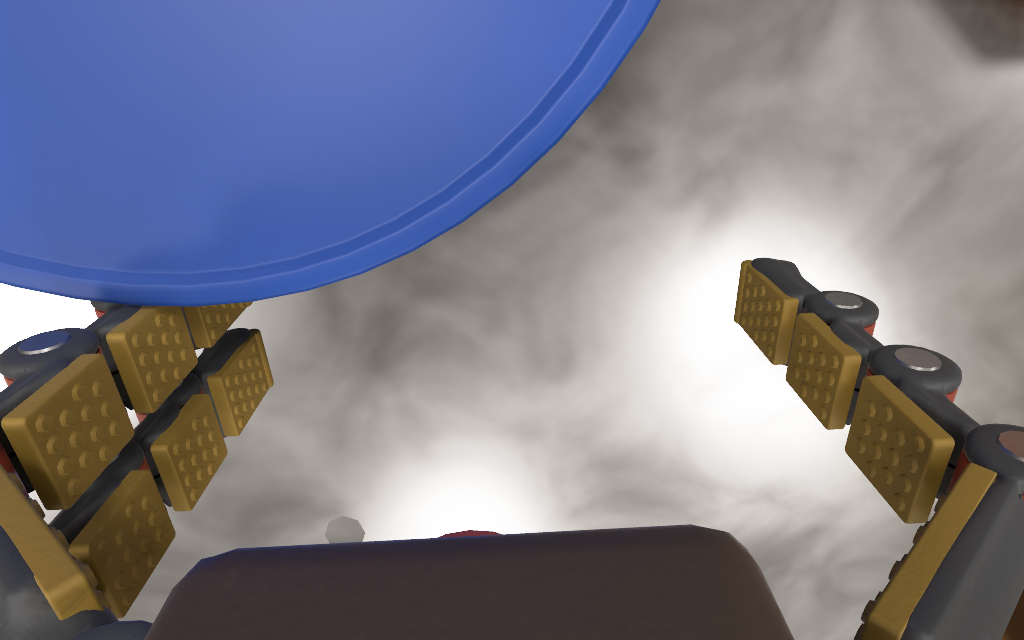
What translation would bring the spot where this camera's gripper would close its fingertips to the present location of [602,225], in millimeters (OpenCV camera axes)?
(35, -27, 41)

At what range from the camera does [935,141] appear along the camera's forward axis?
200 millimetres

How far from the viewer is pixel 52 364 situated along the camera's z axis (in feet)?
0.334

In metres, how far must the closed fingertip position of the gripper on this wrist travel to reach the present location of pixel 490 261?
0.048

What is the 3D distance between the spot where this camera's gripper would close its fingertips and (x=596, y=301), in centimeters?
6.4

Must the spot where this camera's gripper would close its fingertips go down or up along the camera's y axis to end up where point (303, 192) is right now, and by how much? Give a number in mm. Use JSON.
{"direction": "up", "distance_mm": 18}

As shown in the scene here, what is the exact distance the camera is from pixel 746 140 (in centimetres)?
19.8

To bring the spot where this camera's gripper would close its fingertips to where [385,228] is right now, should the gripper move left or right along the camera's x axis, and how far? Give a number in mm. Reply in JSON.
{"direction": "left", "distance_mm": 20}

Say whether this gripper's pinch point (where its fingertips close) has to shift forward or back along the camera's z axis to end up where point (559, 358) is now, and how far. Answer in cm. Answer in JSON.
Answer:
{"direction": "forward", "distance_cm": 6.5}

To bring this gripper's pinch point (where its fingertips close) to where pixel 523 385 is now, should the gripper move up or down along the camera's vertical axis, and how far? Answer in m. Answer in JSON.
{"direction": "down", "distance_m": 0.031}

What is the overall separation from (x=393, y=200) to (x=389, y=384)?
13.4 centimetres

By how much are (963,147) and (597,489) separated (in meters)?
0.183

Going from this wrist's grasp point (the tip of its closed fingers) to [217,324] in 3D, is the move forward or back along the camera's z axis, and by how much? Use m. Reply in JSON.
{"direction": "back", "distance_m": 0.022}

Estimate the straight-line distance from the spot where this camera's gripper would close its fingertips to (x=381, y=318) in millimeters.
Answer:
70

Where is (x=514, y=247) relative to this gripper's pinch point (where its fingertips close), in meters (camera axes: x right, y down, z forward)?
(0.005, -0.020, 0.044)

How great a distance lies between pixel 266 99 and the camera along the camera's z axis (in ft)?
0.345

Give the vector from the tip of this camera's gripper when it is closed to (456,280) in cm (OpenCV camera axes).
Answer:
(-1.6, -0.9, 4.9)

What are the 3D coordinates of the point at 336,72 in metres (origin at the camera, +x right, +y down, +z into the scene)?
(-0.030, -0.042, 0.103)

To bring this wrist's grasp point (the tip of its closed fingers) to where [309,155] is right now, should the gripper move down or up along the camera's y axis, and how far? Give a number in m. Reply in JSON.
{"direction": "up", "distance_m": 0.024}

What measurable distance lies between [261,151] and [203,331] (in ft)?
0.174
